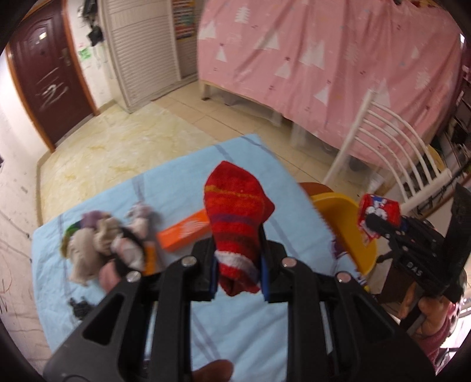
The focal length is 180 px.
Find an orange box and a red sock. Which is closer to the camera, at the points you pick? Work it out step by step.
Orange box: at (187, 231), depth ≈ 22.3 cm
Red sock: at (238, 204), depth ≈ 10.6 cm
Compare the depths: 10.6 < 22.3
Closer: red sock
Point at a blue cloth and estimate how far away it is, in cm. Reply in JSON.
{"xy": [241, 329], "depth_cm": 17.0}
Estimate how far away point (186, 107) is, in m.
1.768
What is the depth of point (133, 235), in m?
0.187
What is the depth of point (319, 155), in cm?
139.9
